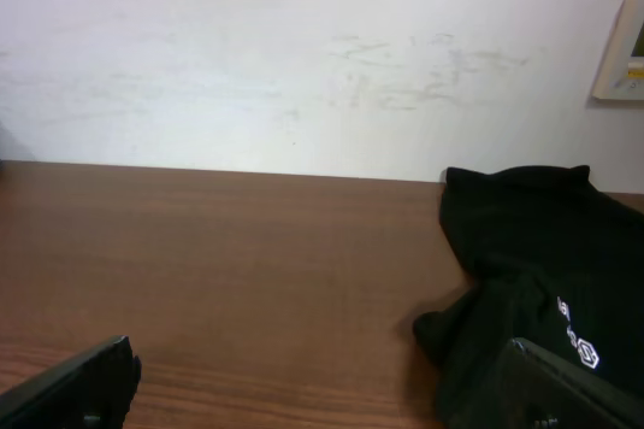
Are the gripper fingertips closer than 7.6 inches to the black T-shirt at pixel (589, 275)? Reply YES or NO. NO
